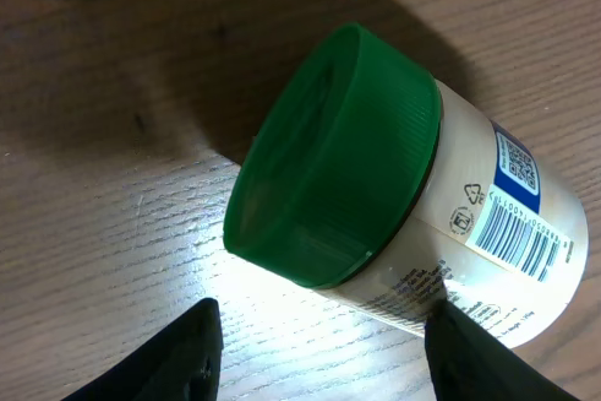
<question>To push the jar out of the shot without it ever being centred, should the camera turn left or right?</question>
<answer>left</answer>
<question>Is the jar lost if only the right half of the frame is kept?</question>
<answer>no</answer>
